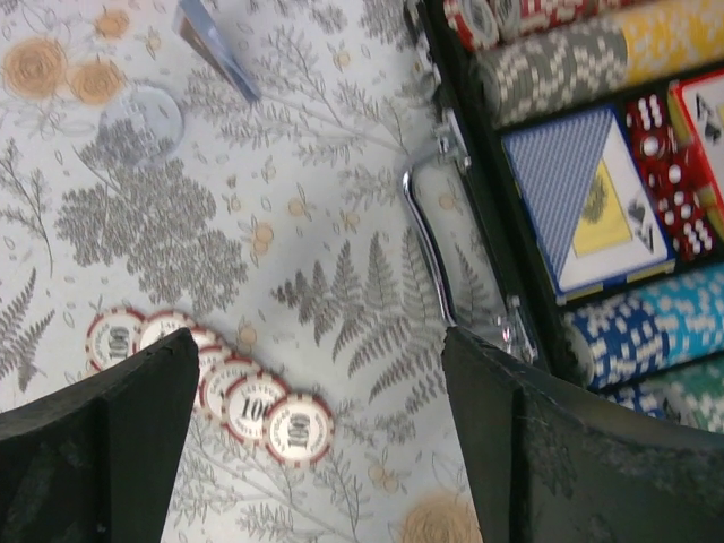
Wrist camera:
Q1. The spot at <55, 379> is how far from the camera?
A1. About 26.8 centimeters.

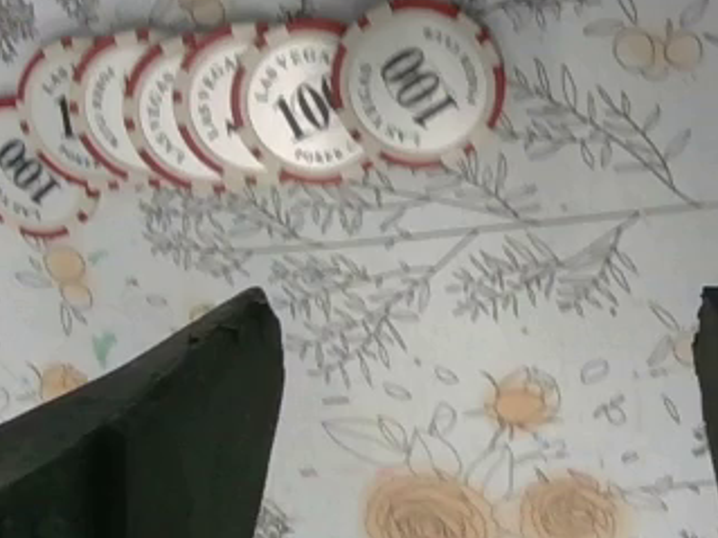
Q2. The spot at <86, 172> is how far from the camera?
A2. About 26.2 centimeters.

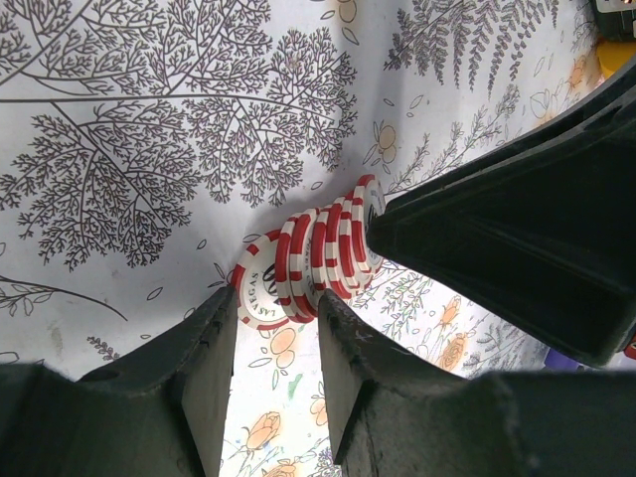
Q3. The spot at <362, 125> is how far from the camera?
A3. About 17.0 centimeters.

